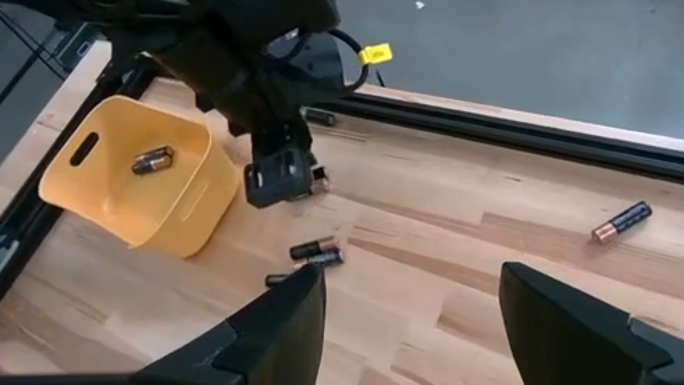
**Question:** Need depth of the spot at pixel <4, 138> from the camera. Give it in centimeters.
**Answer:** 234.1cm

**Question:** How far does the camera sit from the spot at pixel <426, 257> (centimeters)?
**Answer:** 41.1cm

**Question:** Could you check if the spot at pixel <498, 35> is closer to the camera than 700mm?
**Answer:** no

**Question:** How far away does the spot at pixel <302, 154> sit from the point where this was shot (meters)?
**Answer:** 0.379m

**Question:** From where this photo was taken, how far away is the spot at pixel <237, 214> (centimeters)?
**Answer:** 51.4cm

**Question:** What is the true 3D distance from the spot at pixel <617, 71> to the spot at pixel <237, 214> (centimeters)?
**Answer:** 136.6cm

